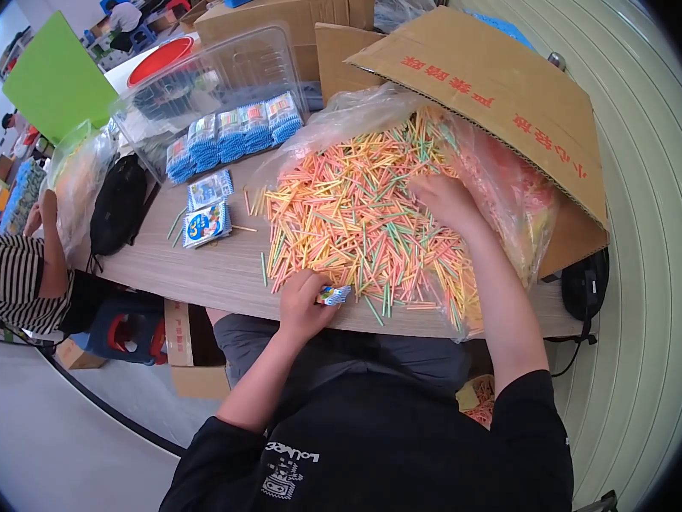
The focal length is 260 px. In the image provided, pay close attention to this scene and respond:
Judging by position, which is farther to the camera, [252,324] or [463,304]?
[252,324]

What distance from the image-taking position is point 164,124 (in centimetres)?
51.0

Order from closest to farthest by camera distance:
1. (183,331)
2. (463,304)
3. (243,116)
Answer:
(463,304) < (243,116) < (183,331)

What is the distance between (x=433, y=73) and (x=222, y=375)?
0.951m

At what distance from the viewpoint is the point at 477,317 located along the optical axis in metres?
0.424

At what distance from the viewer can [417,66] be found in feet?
0.864

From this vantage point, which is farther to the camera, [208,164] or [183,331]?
[183,331]

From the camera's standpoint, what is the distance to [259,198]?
19.85 inches

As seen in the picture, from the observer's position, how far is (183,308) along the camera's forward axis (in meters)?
0.797

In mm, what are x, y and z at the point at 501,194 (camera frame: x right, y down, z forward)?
(271, -101, 373)

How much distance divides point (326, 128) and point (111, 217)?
0.638m

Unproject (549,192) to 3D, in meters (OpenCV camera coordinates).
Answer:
(0.391, -0.116, 0.364)

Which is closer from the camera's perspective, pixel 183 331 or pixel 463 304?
pixel 463 304

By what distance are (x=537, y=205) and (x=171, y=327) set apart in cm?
111.9

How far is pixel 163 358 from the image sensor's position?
0.970 metres

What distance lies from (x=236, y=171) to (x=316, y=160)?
7.30 inches

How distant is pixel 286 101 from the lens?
50.0cm

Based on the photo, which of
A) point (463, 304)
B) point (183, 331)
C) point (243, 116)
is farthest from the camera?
point (183, 331)

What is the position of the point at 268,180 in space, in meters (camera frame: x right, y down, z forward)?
(-0.145, -0.154, 0.505)

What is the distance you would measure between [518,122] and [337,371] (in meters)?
0.490

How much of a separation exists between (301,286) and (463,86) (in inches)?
14.13

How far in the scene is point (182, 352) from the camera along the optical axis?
76.0 cm

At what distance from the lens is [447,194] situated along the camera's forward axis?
14.60 inches
